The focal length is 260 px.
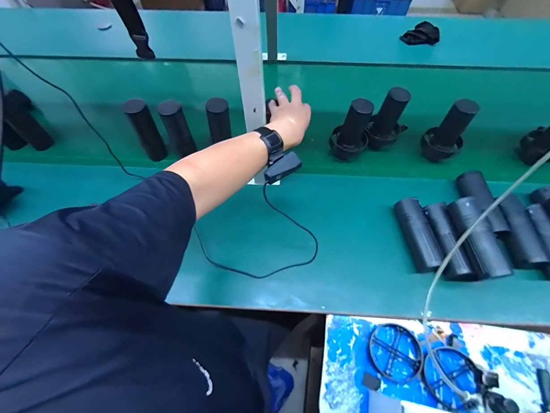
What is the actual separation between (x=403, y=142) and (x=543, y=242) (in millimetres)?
457

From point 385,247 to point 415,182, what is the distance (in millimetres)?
219

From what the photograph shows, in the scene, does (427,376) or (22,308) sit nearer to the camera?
(22,308)

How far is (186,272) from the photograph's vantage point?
60.6 centimetres

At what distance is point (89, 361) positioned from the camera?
18.7 centimetres

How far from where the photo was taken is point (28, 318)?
167 millimetres

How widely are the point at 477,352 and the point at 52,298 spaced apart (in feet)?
2.264

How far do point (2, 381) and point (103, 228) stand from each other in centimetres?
12.6

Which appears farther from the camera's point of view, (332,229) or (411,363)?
(332,229)

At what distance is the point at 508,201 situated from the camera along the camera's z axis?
0.619m

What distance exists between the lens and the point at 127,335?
223mm

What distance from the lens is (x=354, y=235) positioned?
651 mm

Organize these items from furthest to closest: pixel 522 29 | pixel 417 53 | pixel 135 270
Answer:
1. pixel 522 29
2. pixel 417 53
3. pixel 135 270

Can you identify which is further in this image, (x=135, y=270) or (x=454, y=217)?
(x=454, y=217)

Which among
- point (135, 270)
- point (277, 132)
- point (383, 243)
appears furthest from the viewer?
point (383, 243)

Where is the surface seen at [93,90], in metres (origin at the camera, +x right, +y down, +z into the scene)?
(-0.790, -0.505, 1.156)

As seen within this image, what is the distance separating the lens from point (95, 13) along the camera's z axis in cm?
105.9

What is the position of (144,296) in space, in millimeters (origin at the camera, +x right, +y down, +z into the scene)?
(-133, 92, 271)

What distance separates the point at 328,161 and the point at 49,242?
67.5 centimetres

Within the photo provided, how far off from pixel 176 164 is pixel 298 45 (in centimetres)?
86.8

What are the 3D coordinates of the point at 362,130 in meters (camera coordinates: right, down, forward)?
(0.224, -0.196, 0.678)

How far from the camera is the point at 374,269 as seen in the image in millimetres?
608

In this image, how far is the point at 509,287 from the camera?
0.586m
